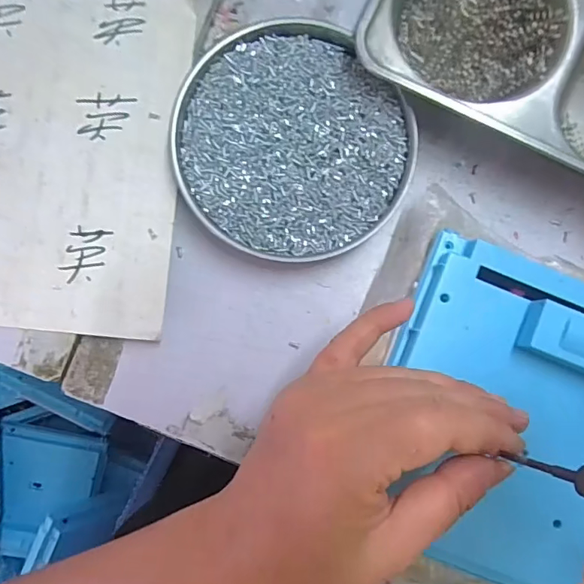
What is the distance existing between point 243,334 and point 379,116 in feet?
0.496

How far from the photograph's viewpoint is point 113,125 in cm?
30.1

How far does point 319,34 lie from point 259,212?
109 millimetres

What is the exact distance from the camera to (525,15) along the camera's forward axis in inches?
11.19

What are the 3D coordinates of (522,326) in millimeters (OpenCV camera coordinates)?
(115, 17, 239)

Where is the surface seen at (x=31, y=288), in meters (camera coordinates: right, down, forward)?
(-0.154, -0.002, 0.294)

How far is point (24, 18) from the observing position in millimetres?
308

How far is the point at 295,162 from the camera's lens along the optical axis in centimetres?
29.2

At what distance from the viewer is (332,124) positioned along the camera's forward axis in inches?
11.46

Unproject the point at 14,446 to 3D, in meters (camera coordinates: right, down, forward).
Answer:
(-0.341, 0.190, 0.604)

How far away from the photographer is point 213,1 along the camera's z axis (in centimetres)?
30.6

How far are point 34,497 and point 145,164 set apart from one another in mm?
505

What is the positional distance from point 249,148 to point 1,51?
0.538 feet

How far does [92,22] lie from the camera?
11.98 inches

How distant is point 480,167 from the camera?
0.997ft

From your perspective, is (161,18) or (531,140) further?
(161,18)

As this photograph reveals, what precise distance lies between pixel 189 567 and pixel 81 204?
0.212 meters

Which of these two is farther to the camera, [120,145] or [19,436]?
[19,436]

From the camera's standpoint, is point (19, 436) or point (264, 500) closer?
point (264, 500)

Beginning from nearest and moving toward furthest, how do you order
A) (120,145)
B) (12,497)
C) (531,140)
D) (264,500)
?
(264,500), (531,140), (120,145), (12,497)

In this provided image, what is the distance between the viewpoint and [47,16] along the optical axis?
308 mm

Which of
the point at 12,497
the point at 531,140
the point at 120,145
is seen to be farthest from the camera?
the point at 12,497

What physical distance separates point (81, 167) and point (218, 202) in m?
0.088
